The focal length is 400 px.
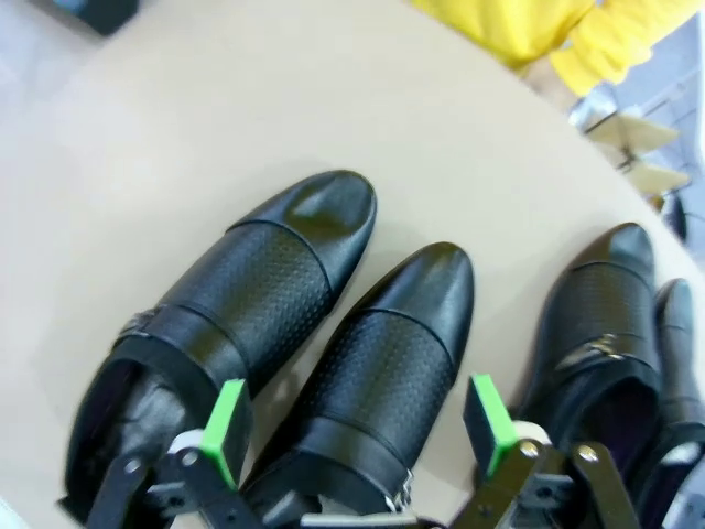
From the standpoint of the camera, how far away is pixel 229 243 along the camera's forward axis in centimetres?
22.4

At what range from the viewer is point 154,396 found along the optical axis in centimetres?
16.7

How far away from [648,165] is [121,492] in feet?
4.821

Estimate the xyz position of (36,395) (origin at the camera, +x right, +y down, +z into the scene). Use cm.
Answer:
(-24.5, 9.5, 23.0)

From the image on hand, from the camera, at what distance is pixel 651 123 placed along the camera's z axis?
1071 millimetres

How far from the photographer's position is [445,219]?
0.966 ft

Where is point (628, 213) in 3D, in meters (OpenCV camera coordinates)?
(0.270, -0.058, 0.326)

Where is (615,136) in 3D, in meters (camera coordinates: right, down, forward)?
(0.930, -0.483, 1.151)

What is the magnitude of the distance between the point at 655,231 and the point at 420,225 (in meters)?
0.267

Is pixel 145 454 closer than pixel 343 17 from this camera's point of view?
Yes

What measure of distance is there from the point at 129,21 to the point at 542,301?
44.7 cm

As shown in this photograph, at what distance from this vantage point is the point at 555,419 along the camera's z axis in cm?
22.2

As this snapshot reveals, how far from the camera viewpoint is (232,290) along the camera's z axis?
204 mm

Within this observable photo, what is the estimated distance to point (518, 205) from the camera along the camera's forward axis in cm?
30.6

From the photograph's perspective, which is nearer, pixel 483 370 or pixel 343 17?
pixel 483 370

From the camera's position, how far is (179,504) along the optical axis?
0.086 m

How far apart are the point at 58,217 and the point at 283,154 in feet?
0.615

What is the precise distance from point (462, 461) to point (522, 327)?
11.2cm

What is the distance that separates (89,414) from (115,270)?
12.5 centimetres

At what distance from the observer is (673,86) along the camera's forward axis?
1293 mm

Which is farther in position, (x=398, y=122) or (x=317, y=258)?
(x=398, y=122)

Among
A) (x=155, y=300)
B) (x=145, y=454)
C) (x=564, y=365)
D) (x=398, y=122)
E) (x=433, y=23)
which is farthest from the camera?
(x=433, y=23)

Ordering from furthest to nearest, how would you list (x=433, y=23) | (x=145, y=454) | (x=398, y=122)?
(x=433, y=23)
(x=398, y=122)
(x=145, y=454)
